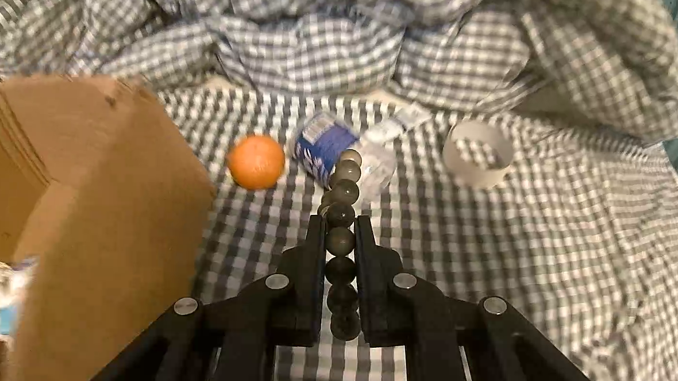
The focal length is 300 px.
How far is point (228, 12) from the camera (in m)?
0.355
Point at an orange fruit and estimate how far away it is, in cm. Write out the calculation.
Location: (256, 160)
Edge pixels: (227, 162), (284, 162)
Span in pixels = 284 - 227 = 57 px
Real span ≈ 5.5 cm
Distance from the camera = focal length × real span / span in pixels = 300 × 5.5 / 57 = 28.9 cm
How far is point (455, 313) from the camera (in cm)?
6.8
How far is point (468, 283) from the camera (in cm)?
22.6
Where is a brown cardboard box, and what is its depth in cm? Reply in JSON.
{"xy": [103, 177], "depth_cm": 11.3}
